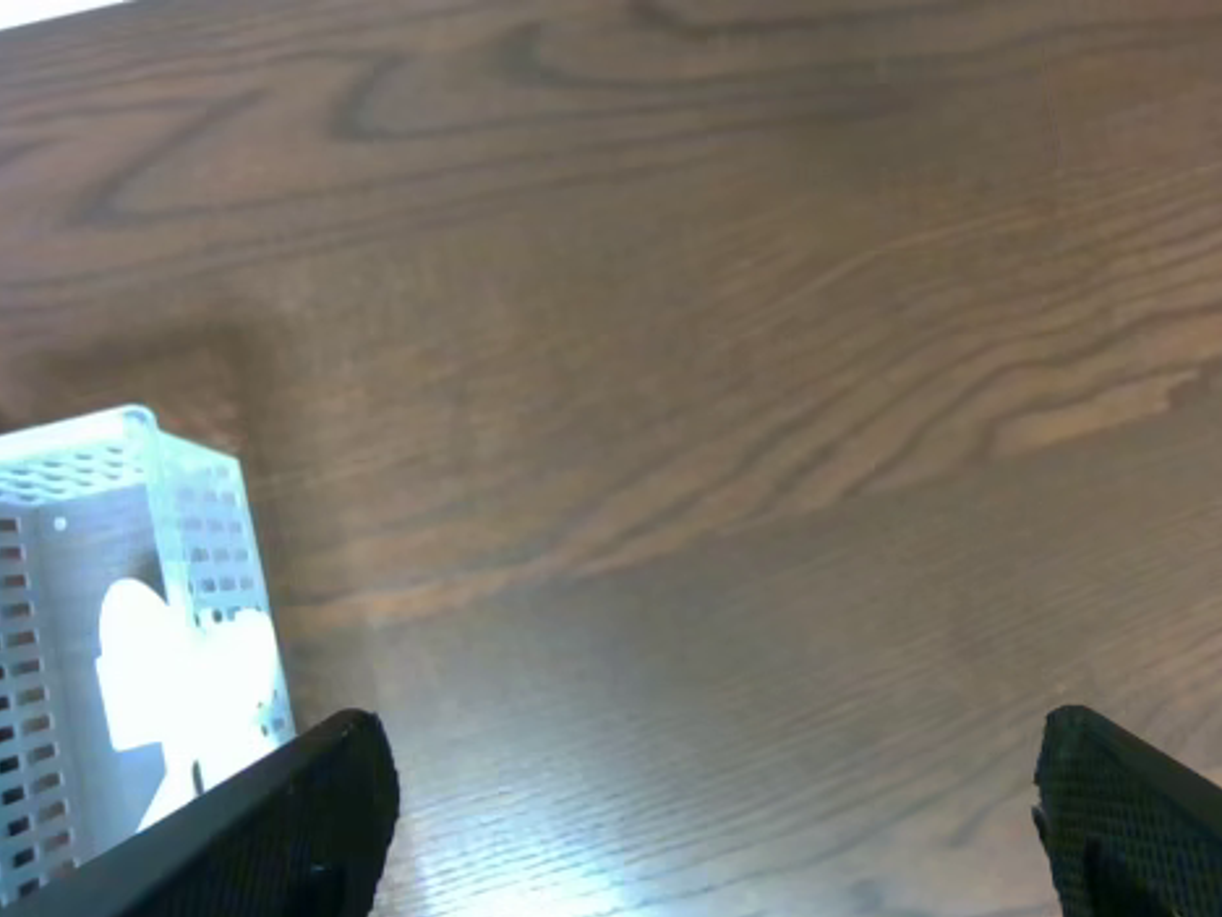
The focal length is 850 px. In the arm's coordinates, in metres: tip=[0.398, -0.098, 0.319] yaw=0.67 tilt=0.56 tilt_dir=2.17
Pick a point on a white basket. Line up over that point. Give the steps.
White basket: pixel (77, 505)
Going straight down, the gripper lands at: (673, 623)
Error right in the image ≈ -0.293 m
Error up in the image ≈ 0.054 m
Image right, in the arm's axes = (cos(yaw), sin(yaw)) = (cos(0.67), sin(0.67)) = (0.784, 0.621)
Image up, in the arm's axes = (-sin(yaw), cos(yaw)) = (-0.621, 0.784)
Move = error right · image right + error up · image up = -0.293 · (0.784, 0.621) + 0.054 · (-0.621, 0.784) = (-0.263, -0.140) m
Goal = tip + move = (0.398, -0.098) + (-0.263, -0.140) = (0.135, -0.238) m
Distance to move = √((-0.263)² + (-0.140)²) = 0.298 m
Lined up before the move (within 0.02 m)? 0.298 ≥ 0.02, so no
